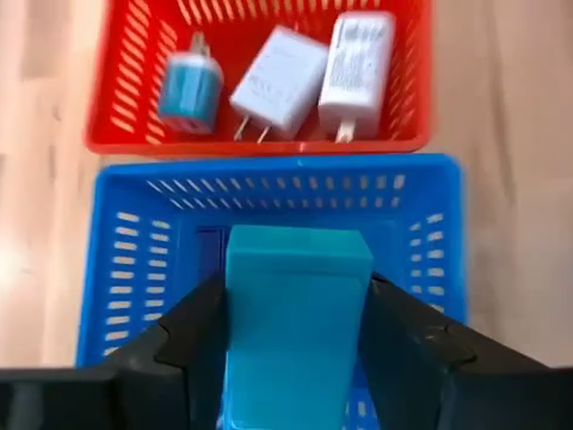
How far away does the blue bin @ (x=147, y=203) sit from the point where this was shot?
194 mm
Find which of the teal block @ (x=297, y=312) and the red bin @ (x=116, y=100) lies farther from the camera.
the red bin
What's the z-distance of the spot at (x=118, y=151) from the camera?
171 mm
Between the spot at (x=161, y=44) and the spot at (x=362, y=173), which is further from where the shot was taken?
the spot at (x=161, y=44)
